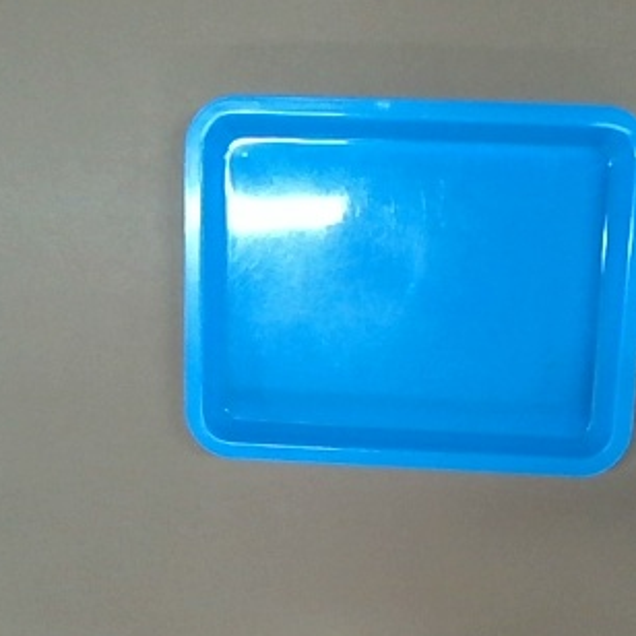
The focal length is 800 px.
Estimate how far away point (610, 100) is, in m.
0.577
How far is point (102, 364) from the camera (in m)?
0.628
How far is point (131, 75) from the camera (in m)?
0.590
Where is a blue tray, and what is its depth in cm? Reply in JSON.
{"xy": [416, 271], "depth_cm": 60.3}
